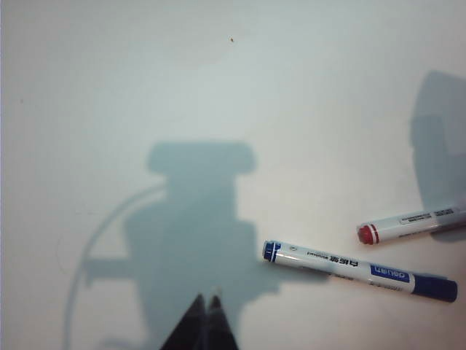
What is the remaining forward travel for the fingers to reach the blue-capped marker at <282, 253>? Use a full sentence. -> Along the gripper's pointing direction, the blue-capped marker at <282, 253> lies ahead of the fingertips by 0.129 metres.
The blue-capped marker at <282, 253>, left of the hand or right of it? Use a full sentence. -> With the gripper as reference, the blue-capped marker at <282, 253> sits to the right.
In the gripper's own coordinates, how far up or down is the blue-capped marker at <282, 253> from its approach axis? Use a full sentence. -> The gripper's vertical error to the blue-capped marker at <282, 253>, expressed in its own frame, is 0.096 metres down.
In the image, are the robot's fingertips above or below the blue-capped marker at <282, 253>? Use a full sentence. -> In the image, the robot's fingertips are below the blue-capped marker at <282, 253>.
